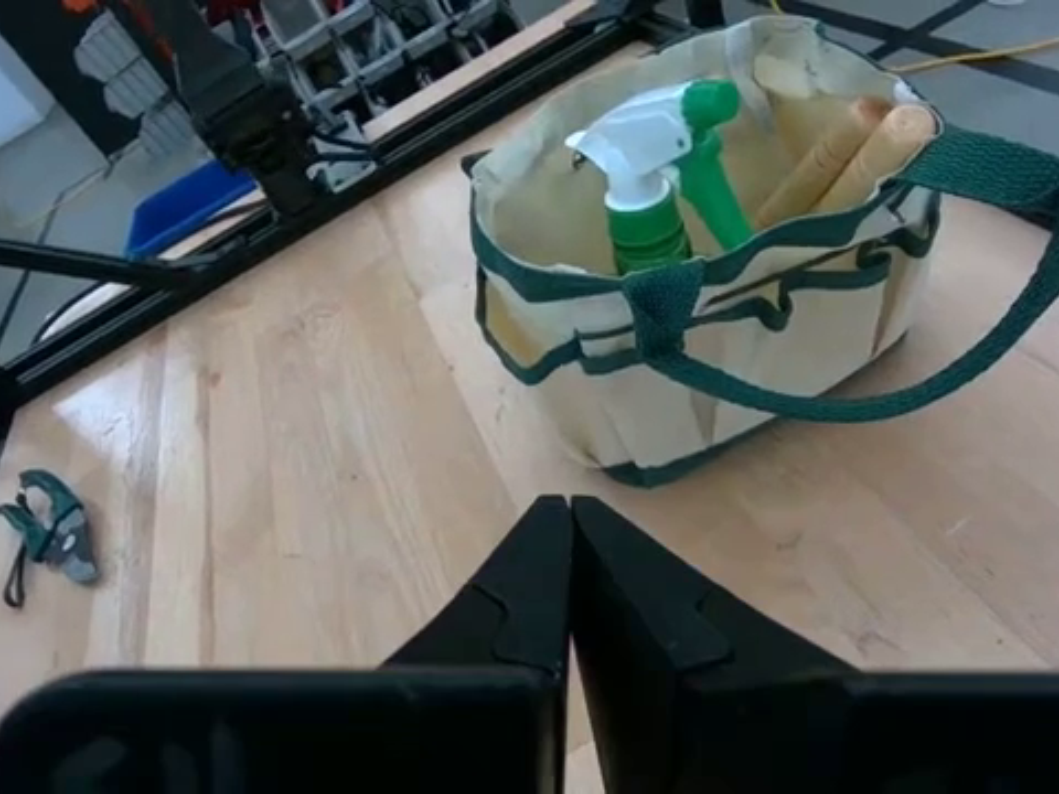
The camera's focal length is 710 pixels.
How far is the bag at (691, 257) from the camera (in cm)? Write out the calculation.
Physical span ≈ 20.1 cm
Edges: (478, 322), (1038, 152)
Apparent span = √((1038 − 478)² + (322 − 152)²) = 585 px
Distance from the camera = focal length × physical span / apparent span = 710 × 20.1 / 585 = 24.4 cm
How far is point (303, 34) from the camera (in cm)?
205.4
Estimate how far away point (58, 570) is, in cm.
50.8
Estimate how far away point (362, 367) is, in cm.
52.1
